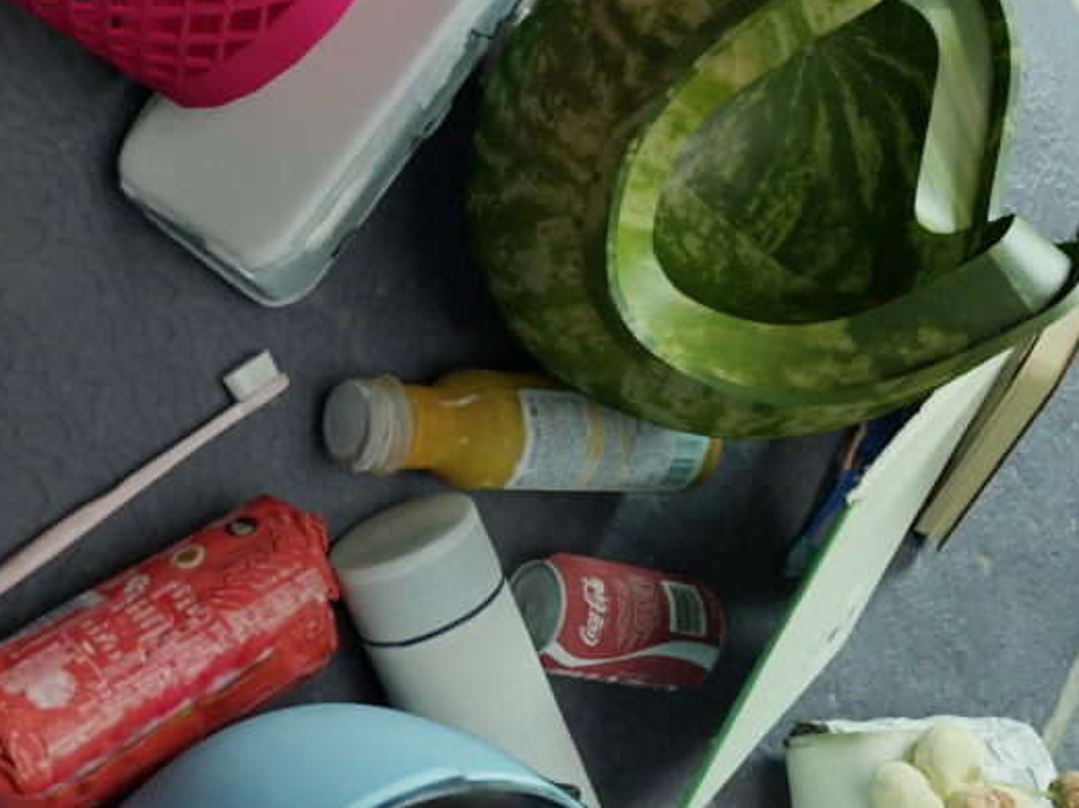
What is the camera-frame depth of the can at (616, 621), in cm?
85.6
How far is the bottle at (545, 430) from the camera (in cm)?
82.2
